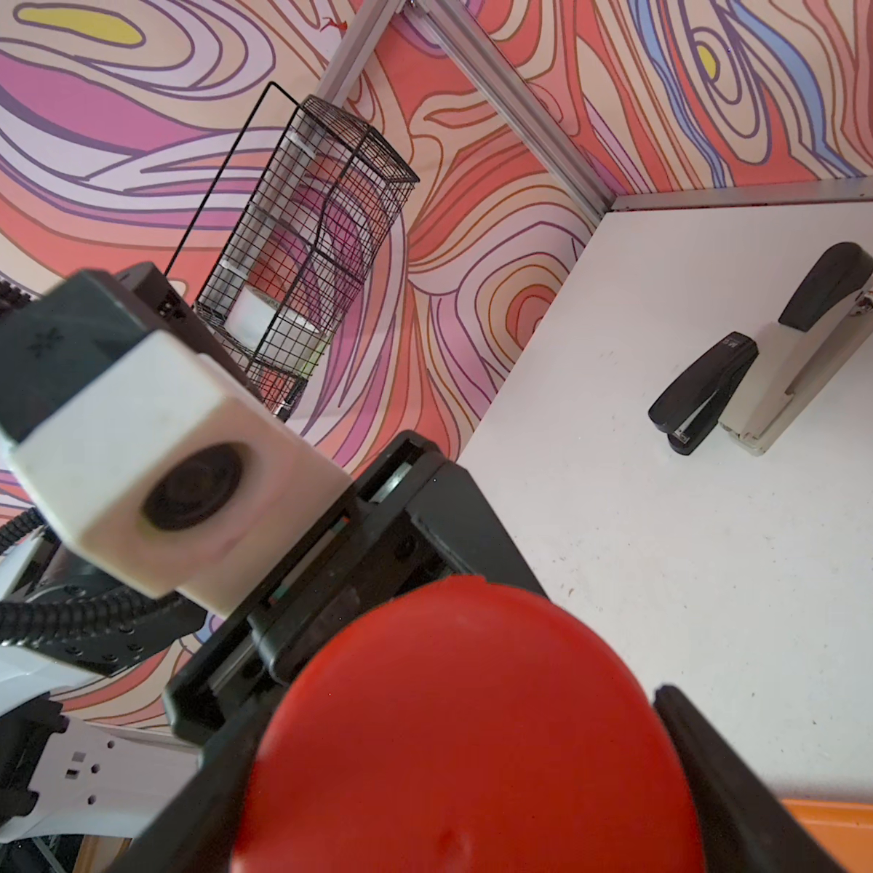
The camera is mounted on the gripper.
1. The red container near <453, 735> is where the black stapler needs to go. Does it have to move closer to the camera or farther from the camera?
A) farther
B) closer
B)
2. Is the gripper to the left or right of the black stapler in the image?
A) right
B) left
B)
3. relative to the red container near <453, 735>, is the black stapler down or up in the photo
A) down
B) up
B)
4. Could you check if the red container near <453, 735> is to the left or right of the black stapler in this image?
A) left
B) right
A)
